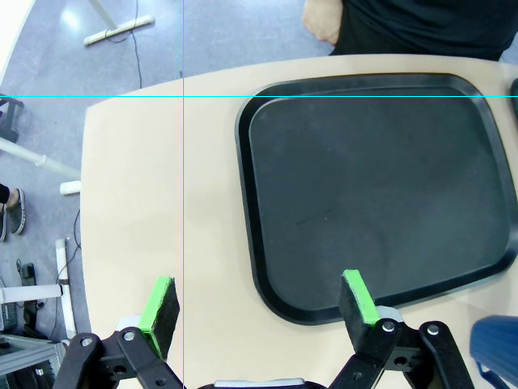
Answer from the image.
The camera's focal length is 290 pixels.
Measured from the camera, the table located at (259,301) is 12 inches away.
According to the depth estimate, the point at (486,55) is 13 inches from the camera.
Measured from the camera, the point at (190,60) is 53 inches away.
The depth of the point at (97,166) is 13 inches.
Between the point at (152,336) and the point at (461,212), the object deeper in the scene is the point at (461,212).
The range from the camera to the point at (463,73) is 13 inches.
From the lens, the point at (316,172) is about 12 inches away.
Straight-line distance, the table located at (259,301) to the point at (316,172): 6 inches.
